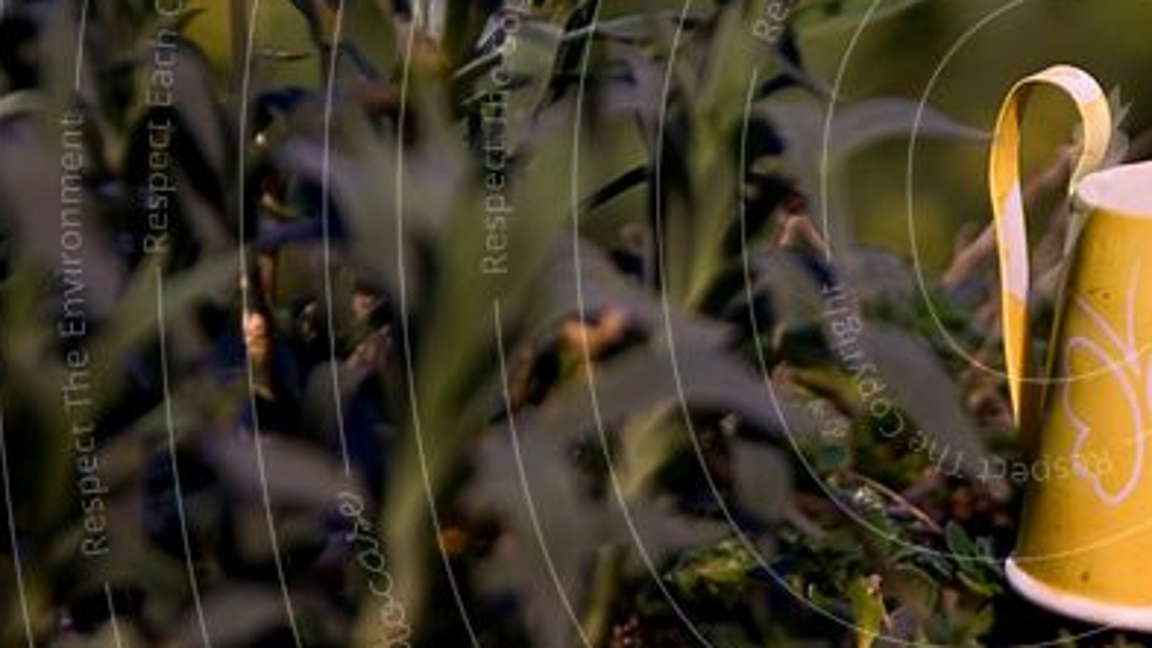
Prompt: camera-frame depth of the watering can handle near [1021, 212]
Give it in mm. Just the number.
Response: 585

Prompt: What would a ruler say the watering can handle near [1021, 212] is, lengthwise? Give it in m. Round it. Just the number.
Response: 0.06

